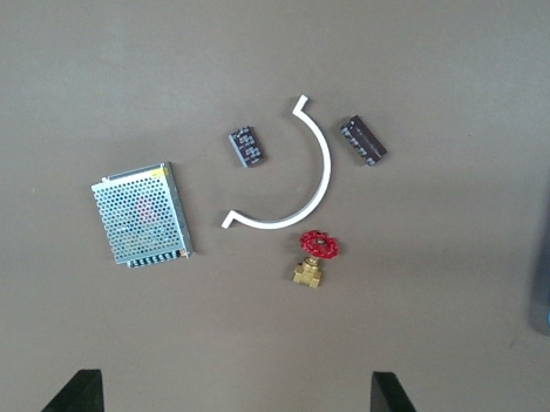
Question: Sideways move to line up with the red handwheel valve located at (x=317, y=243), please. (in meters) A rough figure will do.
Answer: Around 0.08 m right.

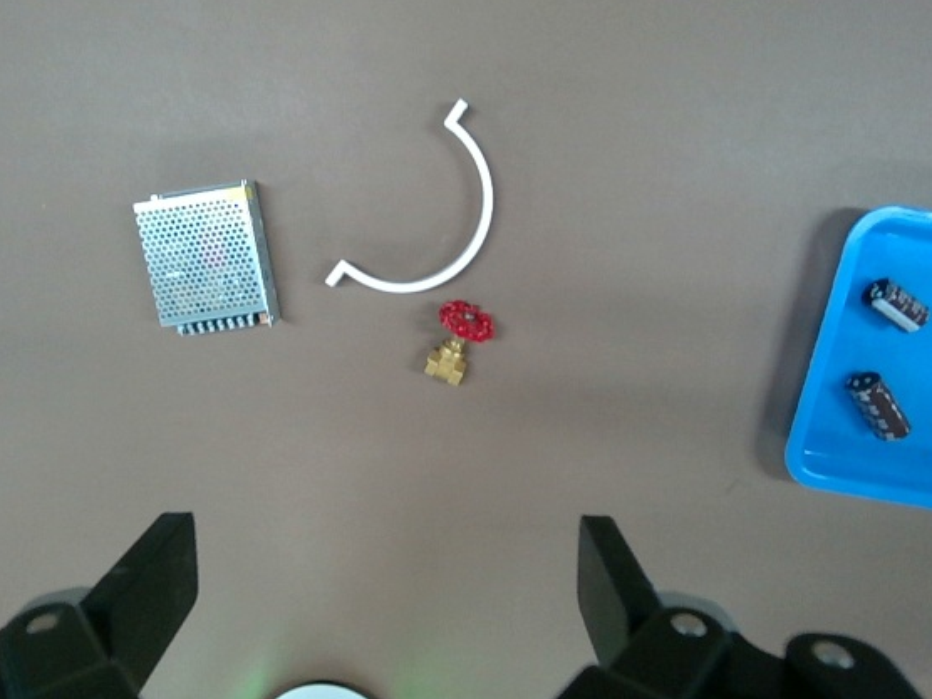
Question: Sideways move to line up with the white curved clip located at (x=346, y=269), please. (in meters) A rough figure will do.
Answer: Around 0.06 m left.

